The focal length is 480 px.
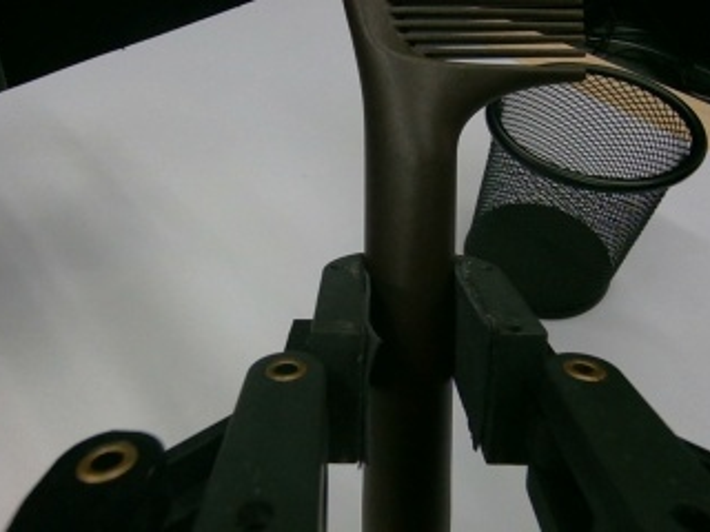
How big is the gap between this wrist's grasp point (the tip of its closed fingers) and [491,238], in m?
0.14

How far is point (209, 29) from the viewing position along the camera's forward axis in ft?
1.51

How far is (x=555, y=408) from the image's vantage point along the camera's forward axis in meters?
0.06

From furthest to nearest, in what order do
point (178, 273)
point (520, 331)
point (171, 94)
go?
point (171, 94) → point (178, 273) → point (520, 331)

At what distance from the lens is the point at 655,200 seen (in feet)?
0.66

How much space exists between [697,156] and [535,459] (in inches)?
6.86

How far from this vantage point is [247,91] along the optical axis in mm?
397

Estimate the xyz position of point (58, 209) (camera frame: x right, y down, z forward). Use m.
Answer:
(-0.193, -0.037, 0.317)

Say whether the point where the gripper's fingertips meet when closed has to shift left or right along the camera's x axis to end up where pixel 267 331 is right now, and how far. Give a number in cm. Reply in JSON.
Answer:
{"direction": "left", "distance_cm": 5.8}

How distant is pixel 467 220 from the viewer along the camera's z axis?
11.94 inches

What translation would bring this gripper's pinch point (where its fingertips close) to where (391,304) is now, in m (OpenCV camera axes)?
(-0.005, -0.002, -0.027)

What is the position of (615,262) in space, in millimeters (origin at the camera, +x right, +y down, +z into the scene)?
(127, -2, 230)

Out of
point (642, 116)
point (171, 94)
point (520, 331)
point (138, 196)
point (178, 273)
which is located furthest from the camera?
point (171, 94)

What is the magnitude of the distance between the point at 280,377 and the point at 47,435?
0.21 m

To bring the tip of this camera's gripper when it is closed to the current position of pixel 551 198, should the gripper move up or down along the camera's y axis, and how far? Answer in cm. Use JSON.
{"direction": "up", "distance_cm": 3.6}

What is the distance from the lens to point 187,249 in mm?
294

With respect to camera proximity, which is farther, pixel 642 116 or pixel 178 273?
pixel 178 273

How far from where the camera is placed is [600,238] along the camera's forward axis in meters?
0.21

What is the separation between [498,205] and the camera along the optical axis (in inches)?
8.83

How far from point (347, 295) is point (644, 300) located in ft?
0.80

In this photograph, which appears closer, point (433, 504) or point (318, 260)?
point (433, 504)

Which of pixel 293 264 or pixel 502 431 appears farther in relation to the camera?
pixel 293 264

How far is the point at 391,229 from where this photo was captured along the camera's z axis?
0.08m

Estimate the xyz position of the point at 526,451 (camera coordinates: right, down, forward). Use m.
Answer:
(0.027, 0.029, 0.075)

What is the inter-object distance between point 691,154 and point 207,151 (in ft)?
0.96

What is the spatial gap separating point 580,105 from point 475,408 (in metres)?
0.21

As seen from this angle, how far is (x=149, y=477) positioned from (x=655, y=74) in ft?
6.14
